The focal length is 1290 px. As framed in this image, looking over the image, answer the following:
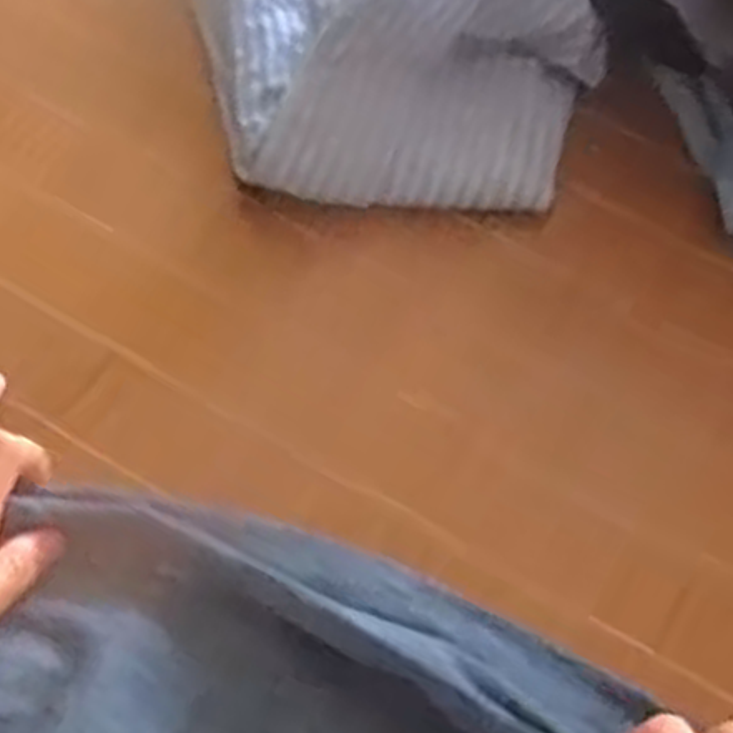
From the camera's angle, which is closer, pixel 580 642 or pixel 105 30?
pixel 580 642

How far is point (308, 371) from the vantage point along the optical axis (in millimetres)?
565

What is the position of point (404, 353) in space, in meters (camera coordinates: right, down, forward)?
(0.017, -0.006, 0.576)

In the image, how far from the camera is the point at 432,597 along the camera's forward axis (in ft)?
1.607

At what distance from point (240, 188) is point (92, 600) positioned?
0.221 m

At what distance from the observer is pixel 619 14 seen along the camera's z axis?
0.648 m

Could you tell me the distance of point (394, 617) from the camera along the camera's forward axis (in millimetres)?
466

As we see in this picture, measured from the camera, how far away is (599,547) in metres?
0.534

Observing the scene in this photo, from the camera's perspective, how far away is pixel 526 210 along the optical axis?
0.615 meters

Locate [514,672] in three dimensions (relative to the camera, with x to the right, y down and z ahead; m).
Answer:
(0.052, 0.109, 0.459)

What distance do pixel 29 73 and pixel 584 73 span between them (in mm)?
274

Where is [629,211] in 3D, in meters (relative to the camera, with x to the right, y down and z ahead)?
(0.122, -0.072, 0.615)

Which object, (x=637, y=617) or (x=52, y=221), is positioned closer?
(x=637, y=617)

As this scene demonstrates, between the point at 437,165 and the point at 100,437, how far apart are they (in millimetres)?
206

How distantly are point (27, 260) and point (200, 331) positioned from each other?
0.087 m

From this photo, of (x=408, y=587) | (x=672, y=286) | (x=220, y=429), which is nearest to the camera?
(x=408, y=587)

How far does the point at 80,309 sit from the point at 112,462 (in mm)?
80

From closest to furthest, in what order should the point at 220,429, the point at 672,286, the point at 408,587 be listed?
the point at 408,587 < the point at 220,429 < the point at 672,286

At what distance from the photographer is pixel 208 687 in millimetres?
451

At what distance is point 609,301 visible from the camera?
0.595 meters

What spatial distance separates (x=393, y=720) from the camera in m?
0.460

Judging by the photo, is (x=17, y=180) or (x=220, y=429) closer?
(x=220, y=429)
